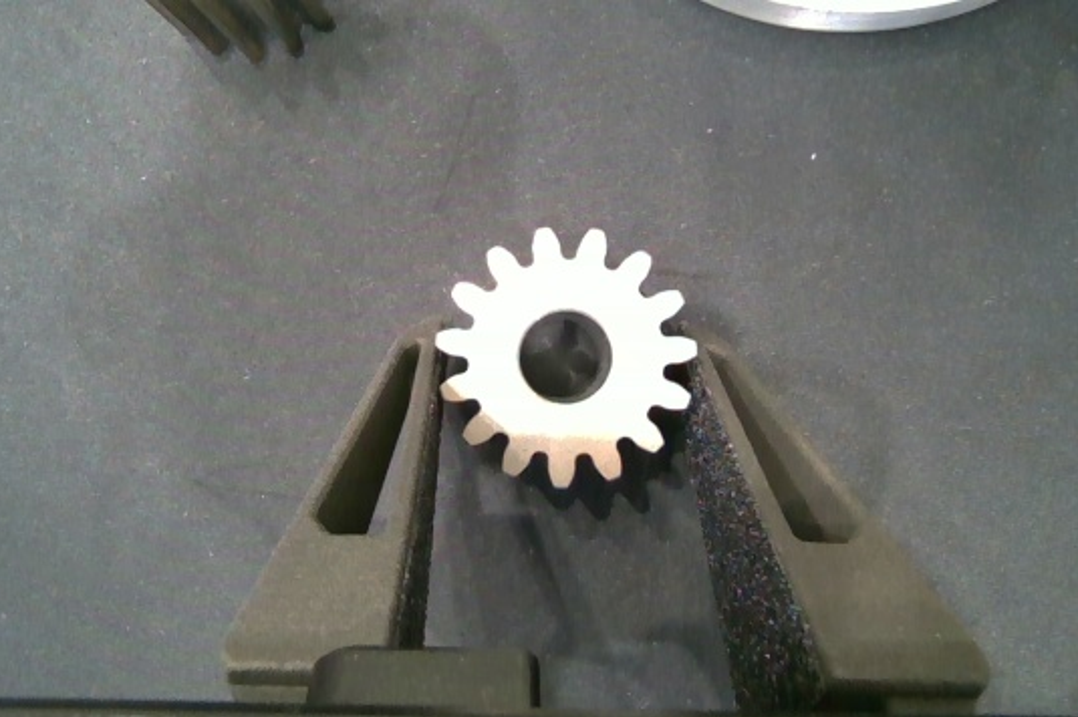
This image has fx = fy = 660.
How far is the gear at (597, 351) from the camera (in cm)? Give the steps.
Real span ≈ 3.9 cm
Edges: (467, 367), (691, 341)
Span in the image = √((691 − 467)² + (367 − 341)²) = 226 px
Distance from the camera = focal length × real span / span in the image = 660 × 3.9 / 226 = 11.4 cm
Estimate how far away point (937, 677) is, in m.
0.064
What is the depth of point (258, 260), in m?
0.134
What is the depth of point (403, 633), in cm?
7.1
